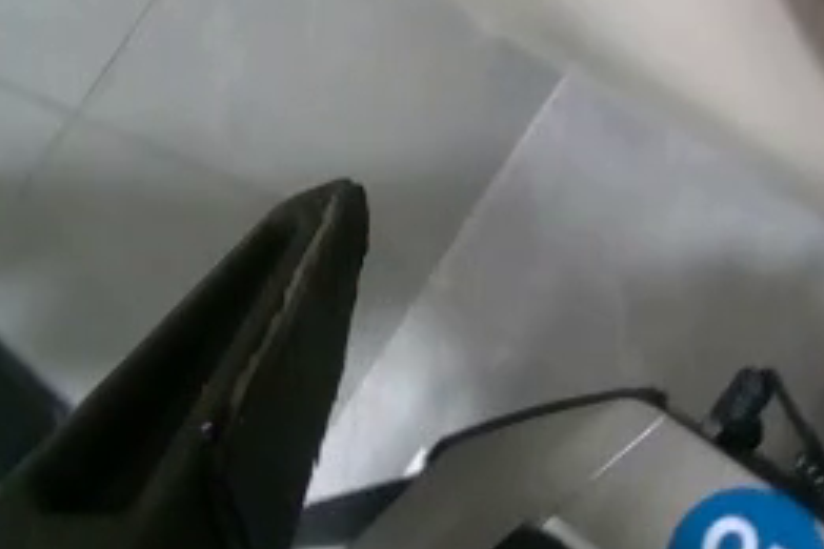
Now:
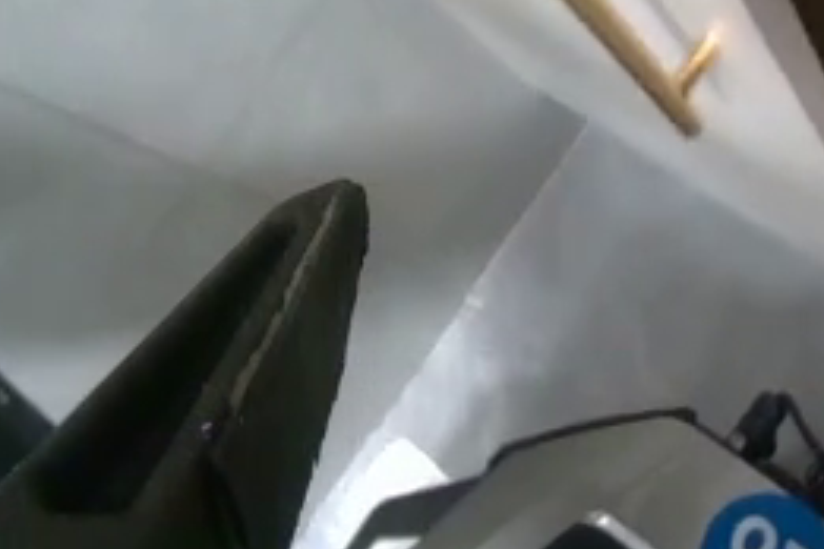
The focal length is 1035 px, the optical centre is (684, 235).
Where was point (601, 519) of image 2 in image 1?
[548, 522]
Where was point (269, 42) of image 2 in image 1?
out of view
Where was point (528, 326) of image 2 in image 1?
[496, 308]
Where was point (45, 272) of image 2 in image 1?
out of view
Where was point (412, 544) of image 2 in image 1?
out of view
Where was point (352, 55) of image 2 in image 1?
out of view
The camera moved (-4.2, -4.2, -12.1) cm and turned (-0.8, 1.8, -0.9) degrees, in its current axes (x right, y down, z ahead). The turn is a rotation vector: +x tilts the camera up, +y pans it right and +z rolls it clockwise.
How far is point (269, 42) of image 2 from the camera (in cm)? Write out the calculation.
Match in image 1: out of view, so can't triangulate
Depth ≈ 71.2 cm
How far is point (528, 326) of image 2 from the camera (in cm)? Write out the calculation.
Match in image 1: (496, 308)
Lens distortion: small
Without the rotation = (496, 308) rotated by (0.8, -1.8, 0.9) degrees = (461, 291)
Disparity in x = 461 - 528 = -67 px
Pixels from centre = 461 - 684 = -223 px
Depth = (focal length · move right - pixels from centre · move ahead) / disparity = (1035 · (-4.2) - (-223) · (-12.1)) / (-67) = (-4347 - 2698.3) / (-67) = -7045.3 / (-67) = 105.2 cm
